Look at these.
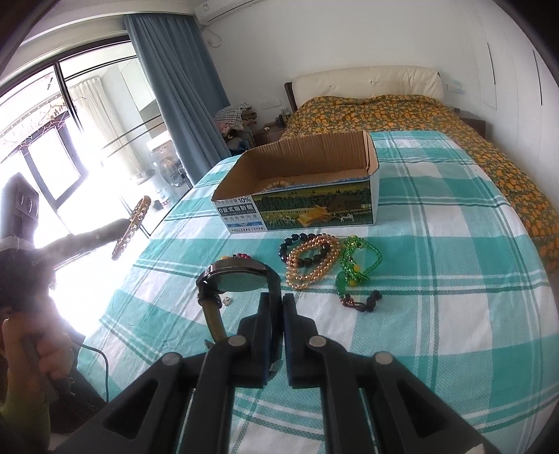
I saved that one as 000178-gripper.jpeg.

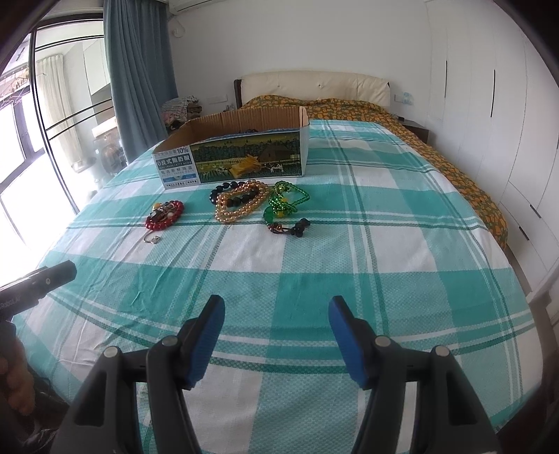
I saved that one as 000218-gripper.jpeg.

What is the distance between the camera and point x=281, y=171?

34.9cm

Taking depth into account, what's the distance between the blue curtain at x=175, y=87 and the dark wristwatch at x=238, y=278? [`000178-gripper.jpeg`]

205.6cm

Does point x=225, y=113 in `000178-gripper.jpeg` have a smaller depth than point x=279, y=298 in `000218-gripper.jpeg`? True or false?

false

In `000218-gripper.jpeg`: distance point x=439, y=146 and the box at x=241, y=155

266.8cm

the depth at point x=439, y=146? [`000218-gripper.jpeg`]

179.8cm

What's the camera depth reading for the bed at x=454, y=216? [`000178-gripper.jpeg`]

26.1cm

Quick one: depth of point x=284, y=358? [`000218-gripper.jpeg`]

15.0cm

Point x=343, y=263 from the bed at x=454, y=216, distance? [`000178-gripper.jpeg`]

21.8cm

